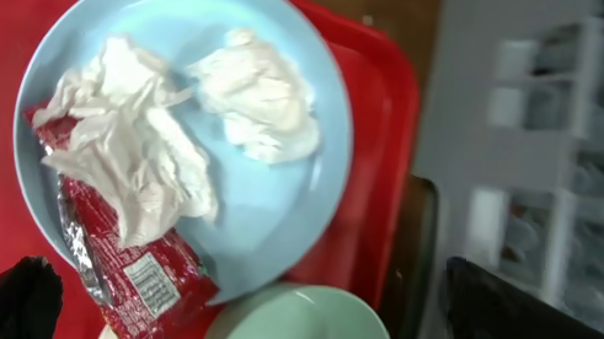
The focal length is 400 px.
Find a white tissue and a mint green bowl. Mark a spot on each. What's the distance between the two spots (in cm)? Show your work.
White tissue: at (133, 156), depth ≈ 19.1 cm
Mint green bowl: at (297, 321), depth ≈ 25.7 cm
Difference in the image plane ≈ 13.9 cm
Depth difference = 25.7 - 19.1 = 6.6 cm
Distance = √(difference in the image plane² + depth difference²) = √(13.9² + 6.6²) = 15.4 cm
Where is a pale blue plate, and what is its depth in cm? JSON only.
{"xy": [171, 4], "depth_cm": 22.8}
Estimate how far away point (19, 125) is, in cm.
18.5
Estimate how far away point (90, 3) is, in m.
0.201
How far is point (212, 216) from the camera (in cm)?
22.5
